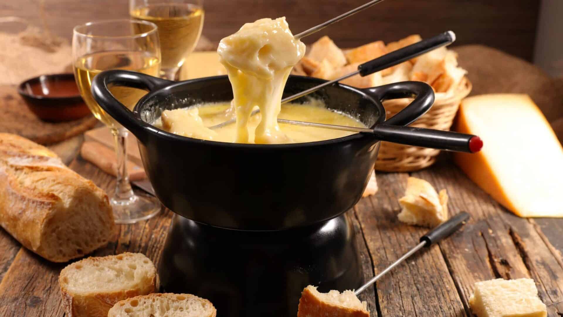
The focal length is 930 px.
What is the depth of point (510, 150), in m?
1.018
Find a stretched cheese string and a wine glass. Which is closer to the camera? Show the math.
Stretched cheese string: pixel (260, 74), depth ≈ 73.9 cm
Wine glass: pixel (118, 56), depth ≈ 91.4 cm
Compare the depths: 73.9 < 91.4
Closer to the camera: stretched cheese string
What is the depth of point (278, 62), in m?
0.742
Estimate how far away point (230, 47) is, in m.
0.732
